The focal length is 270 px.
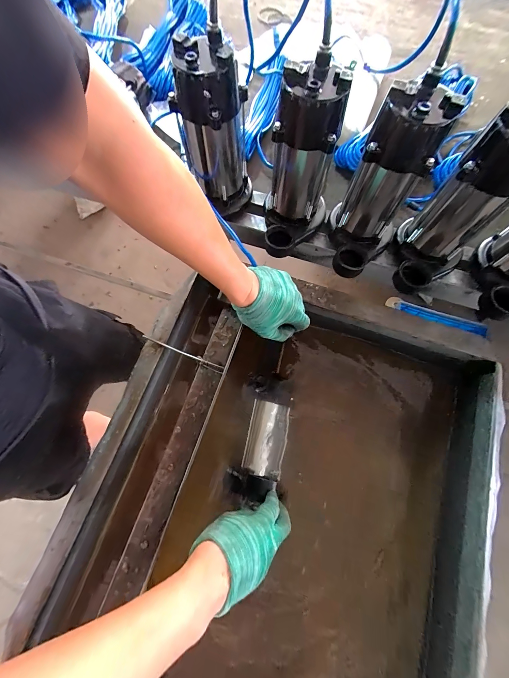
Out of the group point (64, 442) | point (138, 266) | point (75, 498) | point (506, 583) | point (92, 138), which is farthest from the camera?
point (138, 266)

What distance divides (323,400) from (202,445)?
0.279m

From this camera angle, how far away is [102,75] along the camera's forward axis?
0.607 feet

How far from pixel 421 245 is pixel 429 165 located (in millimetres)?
162

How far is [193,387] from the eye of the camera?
450 millimetres

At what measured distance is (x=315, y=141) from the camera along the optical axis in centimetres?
36.0

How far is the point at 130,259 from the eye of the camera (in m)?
1.501

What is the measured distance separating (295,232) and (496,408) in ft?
1.510

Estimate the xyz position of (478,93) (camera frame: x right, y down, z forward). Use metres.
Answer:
(0.612, -0.672, 0.722)

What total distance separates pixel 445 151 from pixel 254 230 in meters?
0.503

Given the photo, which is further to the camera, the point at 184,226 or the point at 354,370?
the point at 354,370

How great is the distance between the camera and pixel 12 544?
1.078m

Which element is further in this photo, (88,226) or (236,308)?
(88,226)

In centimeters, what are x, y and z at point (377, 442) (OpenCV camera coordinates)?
(24.7, 20.8, 55.0)

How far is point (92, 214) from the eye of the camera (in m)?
1.530

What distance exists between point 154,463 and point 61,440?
0.197 metres

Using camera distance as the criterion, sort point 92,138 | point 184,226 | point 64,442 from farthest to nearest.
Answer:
point 64,442 > point 184,226 > point 92,138

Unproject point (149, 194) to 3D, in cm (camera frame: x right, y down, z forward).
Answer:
(-9.5, -13.1, 24.0)

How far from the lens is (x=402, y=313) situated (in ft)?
1.604

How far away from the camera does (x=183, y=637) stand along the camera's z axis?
269 millimetres

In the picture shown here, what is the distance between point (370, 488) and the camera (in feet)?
1.779

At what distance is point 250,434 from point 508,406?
1183 millimetres

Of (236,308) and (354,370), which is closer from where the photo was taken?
(236,308)
